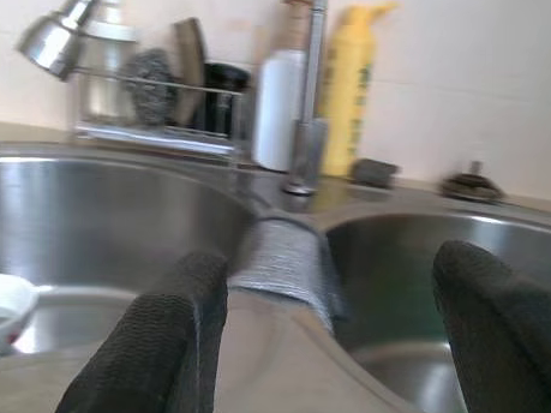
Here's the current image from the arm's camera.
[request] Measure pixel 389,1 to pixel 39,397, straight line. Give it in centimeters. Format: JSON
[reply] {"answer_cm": 51.7}
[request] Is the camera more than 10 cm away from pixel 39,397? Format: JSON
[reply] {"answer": true}
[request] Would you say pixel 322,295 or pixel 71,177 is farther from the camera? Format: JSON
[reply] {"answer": "pixel 71,177"}
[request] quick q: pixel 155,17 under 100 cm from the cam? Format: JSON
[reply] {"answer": true}
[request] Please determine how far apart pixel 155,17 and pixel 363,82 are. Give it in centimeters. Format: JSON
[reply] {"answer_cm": 25.4}
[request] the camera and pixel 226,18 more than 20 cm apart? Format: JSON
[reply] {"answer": true}
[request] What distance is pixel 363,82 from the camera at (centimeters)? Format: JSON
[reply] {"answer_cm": 54.7}
